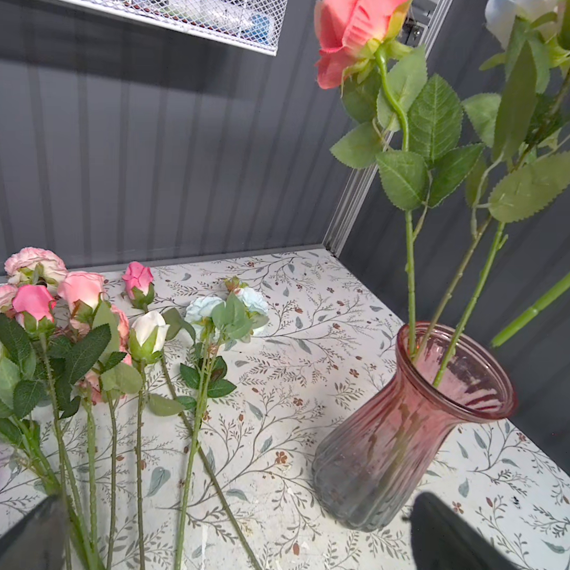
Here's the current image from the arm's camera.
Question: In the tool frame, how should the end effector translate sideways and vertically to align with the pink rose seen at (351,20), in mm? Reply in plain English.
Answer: The sideways and vertical offset from the gripper's axis to the pink rose seen at (351,20) is 85 millimeters right and 150 millimeters up.

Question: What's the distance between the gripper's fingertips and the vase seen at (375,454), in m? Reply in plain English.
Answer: Straight-line range from the fingertips to the vase seen at (375,454): 0.282 meters.

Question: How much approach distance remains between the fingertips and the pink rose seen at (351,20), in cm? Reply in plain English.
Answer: Only counting the approach direction, the pink rose seen at (351,20) is forward of the fingertip plane by 25.2 centimeters.

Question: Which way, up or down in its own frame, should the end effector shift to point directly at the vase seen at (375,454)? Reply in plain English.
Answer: In the tool frame, the vertical direction toward the vase seen at (375,454) is down.

